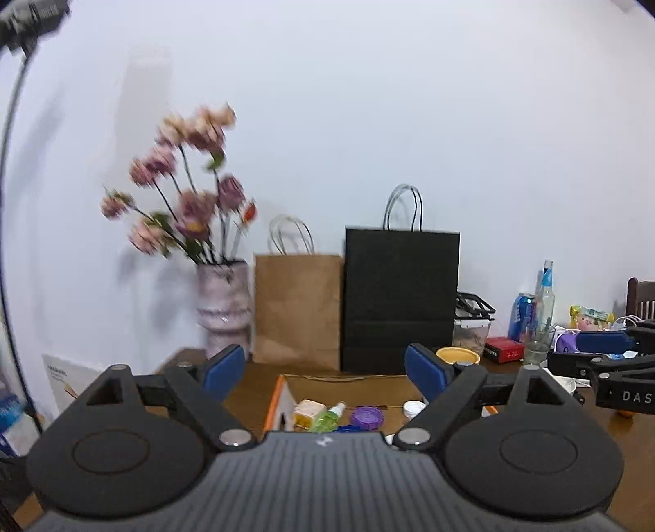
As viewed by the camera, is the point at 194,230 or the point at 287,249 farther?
the point at 287,249

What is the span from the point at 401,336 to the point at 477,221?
372 millimetres

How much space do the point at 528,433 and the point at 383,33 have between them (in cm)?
94.6

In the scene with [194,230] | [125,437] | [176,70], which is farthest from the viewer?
[176,70]

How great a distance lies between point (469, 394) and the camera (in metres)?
0.077

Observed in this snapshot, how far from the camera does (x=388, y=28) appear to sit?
65.6cm

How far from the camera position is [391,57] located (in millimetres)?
672

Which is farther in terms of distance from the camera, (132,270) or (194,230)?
(132,270)

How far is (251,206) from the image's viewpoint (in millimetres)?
533

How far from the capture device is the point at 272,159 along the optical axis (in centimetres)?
72.1

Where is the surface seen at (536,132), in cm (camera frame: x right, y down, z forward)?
(63.7, -42.3, 68.9)

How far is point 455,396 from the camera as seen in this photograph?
0.077m

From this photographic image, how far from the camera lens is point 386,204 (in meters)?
0.734

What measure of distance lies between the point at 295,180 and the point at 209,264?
0.291 m

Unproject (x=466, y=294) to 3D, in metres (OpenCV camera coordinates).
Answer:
(0.361, 0.057, 0.729)

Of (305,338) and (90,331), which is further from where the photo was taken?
(90,331)

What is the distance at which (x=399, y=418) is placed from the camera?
0.488 meters

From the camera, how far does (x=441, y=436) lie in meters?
0.060

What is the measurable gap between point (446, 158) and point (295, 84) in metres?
0.441

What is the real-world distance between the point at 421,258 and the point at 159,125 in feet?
2.589

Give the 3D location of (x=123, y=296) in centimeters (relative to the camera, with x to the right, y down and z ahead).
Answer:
(-61.8, 7.3, 78.1)

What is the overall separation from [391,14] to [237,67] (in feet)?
1.582

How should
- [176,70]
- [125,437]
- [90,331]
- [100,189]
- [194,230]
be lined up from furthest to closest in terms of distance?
[90,331], [100,189], [176,70], [194,230], [125,437]
